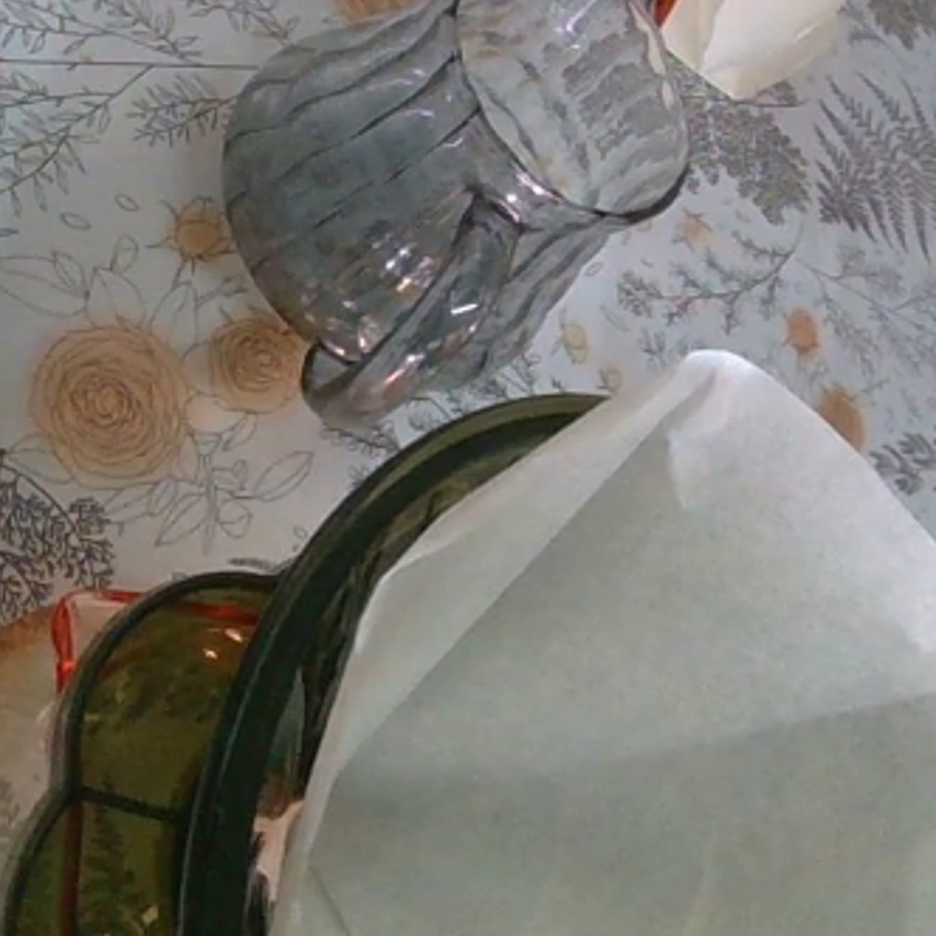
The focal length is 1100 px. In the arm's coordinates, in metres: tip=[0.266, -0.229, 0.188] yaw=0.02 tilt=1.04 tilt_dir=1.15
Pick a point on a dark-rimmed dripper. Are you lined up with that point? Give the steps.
Dark-rimmed dripper: pixel (319, 590)
Where the gripper would land if it went straight down: (111, 775)
Error right in the picture ≈ -0.009 m (measured in the arm's xy plane; from this camera angle, the point appears right of the landing spot)
Error up in the picture ≈ 0.012 m
Picture right, in the arm's axes = (cos(yaw), sin(yaw)) = (cos(0.02), sin(0.02)) = (1.000, 0.020)
Picture up, in the arm's axes = (-sin(yaw), cos(yaw)) = (-0.020, 1.000)
Move = error right × picture right + error up × picture up = -0.009 × (1.000, 0.020) + 0.012 × (-0.020, 1.000) = (-0.009, 0.012) m
New position = tip + move = (0.266, -0.229) + (-0.009, 0.012) = (0.257, -0.217) m
Length of the move = √((-0.009)² + 0.012²) = 0.015 m
Lined up (within 0.02 m)? 0.015 < 0.02, so yes
